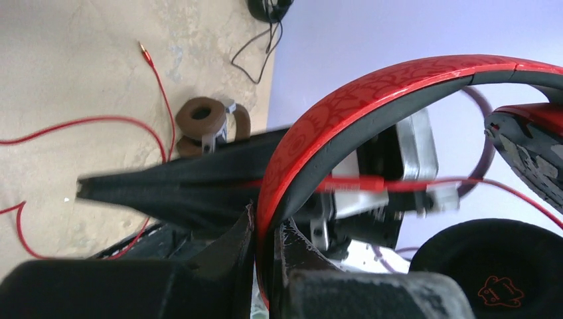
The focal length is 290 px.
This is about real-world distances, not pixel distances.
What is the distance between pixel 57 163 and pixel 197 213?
10.61 inches

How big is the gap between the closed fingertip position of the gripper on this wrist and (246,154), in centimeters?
3.6

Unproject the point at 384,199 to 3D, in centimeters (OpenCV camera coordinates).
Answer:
(6.2, 2.4, 18.0)

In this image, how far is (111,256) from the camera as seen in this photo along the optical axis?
0.417m

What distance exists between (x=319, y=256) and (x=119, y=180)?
0.344 ft

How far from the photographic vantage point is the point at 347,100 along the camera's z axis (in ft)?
0.371

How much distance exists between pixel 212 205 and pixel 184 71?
0.380 meters

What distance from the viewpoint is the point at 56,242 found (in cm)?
34.5

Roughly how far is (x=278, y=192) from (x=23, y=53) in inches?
12.52

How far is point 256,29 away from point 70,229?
0.512 meters

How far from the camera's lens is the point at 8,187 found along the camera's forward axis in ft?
0.942

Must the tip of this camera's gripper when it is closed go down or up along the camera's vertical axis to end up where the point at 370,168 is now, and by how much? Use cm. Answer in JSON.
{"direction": "up", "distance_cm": 2.1}

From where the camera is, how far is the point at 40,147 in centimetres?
30.4

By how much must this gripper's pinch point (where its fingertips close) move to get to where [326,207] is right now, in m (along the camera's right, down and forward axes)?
(0.032, 0.001, 0.018)

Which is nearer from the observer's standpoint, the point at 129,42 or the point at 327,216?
the point at 327,216

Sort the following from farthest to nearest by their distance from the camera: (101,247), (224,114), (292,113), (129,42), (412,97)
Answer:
(292,113) → (224,114) → (101,247) → (129,42) → (412,97)

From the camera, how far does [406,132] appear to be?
151 mm

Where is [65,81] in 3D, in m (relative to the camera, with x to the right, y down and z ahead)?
(-0.242, -0.088, 0.309)

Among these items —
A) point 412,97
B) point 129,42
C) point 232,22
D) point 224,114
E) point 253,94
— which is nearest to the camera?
point 412,97

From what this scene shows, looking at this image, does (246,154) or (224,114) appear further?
(224,114)

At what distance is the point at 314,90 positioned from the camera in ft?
2.492

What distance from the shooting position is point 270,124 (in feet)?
2.695

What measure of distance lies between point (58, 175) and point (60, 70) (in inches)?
4.68

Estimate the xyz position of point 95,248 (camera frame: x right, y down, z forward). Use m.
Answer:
(-0.267, 0.122, 0.397)

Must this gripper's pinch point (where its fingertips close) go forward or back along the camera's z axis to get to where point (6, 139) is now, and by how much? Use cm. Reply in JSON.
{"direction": "forward", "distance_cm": 12.8}

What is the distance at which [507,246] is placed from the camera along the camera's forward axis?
0.164 metres
